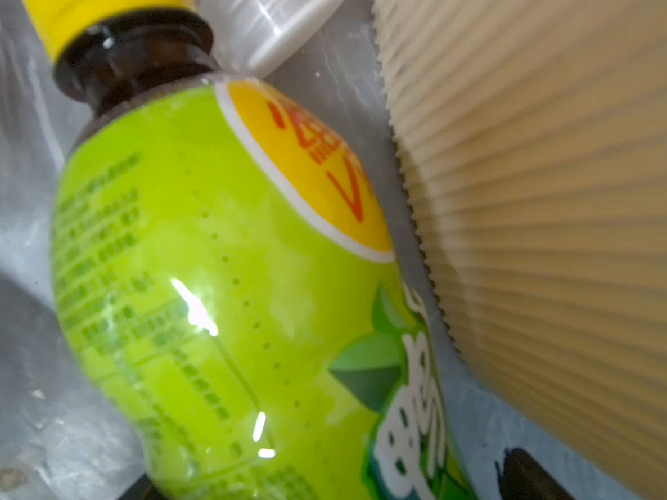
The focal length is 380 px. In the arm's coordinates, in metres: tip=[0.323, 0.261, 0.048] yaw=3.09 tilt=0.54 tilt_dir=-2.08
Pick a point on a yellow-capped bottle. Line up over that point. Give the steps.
Yellow-capped bottle: at (243, 315)
Spot straight below the gripper: (340, 468)
Gap right in the picture ~ -0.023 m
Gap up in the picture ~ 0.041 m
Picture right, in the arm's axes = (cos(yaw), sin(yaw)) = (cos(3.09), sin(3.09)) = (-0.999, 0.052)
Picture up, in the arm's axes = (-sin(yaw), cos(yaw)) = (-0.052, -0.999)
Move = gap right * picture right + gap up * picture up = -0.023 * (-0.999, 0.052) + 0.041 * (-0.052, -0.999) = (0.021, -0.042) m
Target = tip + move = (0.323, 0.261) + (0.021, -0.042) = (0.344, 0.219) m
Length of the move = sqrt(0.021**2 + (-0.042)**2) = 0.047 m
Lined up already (within 0.02 m)? 0.047 >= 0.02, so no
